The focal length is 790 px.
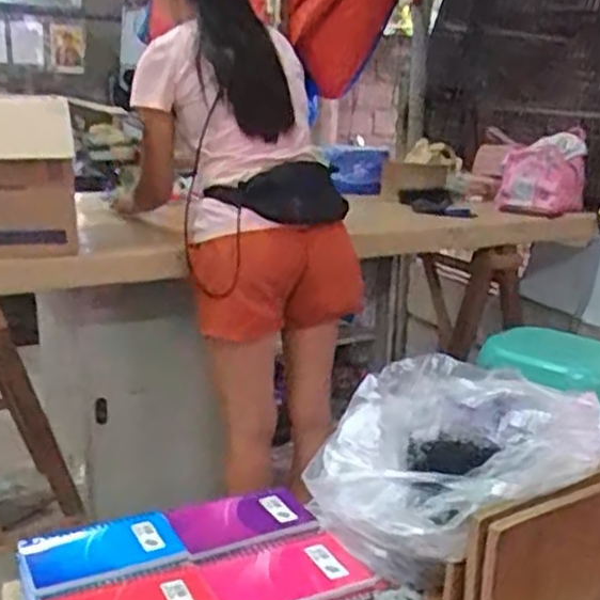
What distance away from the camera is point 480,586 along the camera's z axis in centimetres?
65.5

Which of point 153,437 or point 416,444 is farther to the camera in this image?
point 153,437

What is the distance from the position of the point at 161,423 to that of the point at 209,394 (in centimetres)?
18.5

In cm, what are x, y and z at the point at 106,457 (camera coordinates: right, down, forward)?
(-54.3, 44.1, 219.4)

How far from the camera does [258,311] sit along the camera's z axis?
155.2 centimetres

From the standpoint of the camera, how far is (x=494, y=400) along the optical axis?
0.845 m

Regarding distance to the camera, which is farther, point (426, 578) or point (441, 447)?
point (441, 447)

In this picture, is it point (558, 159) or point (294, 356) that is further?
point (558, 159)

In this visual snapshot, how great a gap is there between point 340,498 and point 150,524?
0.182m

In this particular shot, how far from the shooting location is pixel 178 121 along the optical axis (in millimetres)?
1618

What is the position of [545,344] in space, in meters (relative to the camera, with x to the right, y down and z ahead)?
(0.598, 0.108, 1.906)

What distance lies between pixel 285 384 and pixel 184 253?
0.452m

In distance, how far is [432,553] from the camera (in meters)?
0.687

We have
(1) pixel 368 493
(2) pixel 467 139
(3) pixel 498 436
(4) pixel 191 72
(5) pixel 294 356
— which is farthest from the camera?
(2) pixel 467 139

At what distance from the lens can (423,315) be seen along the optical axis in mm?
2734

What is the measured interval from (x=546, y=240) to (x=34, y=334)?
1437mm

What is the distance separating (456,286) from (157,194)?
117.7 centimetres

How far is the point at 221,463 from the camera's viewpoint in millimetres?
2065

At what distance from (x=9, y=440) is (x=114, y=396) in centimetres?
44.7

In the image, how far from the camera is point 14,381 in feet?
5.494

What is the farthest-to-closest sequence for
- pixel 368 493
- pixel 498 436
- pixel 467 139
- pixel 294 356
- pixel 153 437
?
pixel 467 139, pixel 153 437, pixel 294 356, pixel 498 436, pixel 368 493

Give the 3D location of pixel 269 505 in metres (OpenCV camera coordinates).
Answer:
(-0.031, 0.206, 0.781)

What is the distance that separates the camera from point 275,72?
5.635 ft
